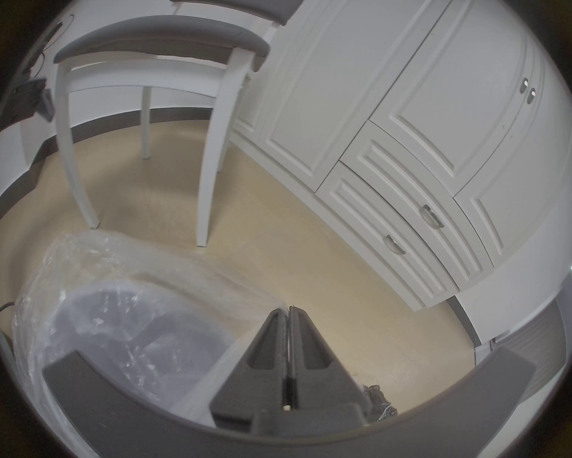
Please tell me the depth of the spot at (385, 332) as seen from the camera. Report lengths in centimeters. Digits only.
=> 44.7
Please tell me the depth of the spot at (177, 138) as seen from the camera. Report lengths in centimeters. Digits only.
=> 63.5
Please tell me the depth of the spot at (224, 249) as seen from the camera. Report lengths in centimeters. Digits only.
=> 40.8
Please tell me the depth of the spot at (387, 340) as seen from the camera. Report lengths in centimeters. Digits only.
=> 42.6
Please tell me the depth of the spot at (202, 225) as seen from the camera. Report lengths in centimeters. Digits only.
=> 32.2
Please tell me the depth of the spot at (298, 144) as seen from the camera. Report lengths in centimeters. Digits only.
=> 60.7
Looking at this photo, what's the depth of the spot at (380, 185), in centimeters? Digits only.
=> 49.0
